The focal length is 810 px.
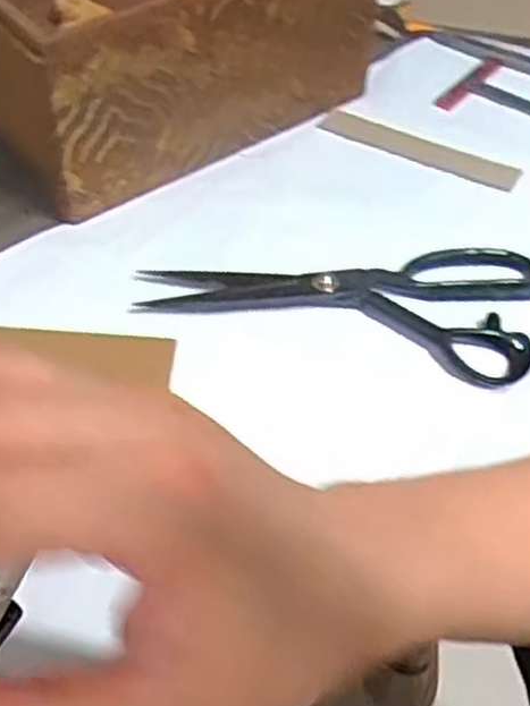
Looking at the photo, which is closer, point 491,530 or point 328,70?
point 491,530

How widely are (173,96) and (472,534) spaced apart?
15.01 inches

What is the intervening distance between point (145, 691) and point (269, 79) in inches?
18.77

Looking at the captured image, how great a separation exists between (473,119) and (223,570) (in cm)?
55.8

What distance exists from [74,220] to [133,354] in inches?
5.07

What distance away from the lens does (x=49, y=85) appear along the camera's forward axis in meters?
0.46

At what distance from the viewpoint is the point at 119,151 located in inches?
20.94

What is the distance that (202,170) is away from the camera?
584 mm

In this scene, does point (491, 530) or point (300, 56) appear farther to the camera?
point (300, 56)

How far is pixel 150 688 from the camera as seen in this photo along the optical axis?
0.588 ft

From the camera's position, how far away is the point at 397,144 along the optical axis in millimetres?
623

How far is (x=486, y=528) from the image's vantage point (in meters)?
0.25

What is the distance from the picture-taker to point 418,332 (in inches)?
19.06

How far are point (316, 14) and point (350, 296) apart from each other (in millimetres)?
214

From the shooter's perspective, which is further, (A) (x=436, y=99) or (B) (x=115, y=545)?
(A) (x=436, y=99)

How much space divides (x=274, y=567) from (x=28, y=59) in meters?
0.38

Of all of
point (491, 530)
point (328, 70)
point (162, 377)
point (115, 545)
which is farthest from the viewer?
point (328, 70)

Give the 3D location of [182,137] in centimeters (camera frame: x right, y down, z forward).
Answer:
(-5.8, -15.2, 56.1)

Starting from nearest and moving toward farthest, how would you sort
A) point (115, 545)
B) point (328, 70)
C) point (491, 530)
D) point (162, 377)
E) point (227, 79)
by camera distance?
1. point (115, 545)
2. point (491, 530)
3. point (162, 377)
4. point (227, 79)
5. point (328, 70)

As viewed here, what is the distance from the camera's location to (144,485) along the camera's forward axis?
166 millimetres

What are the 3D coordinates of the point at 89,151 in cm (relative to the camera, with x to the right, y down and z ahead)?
(-11.5, -13.2, 51.8)

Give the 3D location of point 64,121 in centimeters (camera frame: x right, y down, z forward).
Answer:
(-12.6, -14.5, 49.6)

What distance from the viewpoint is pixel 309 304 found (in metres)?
0.50
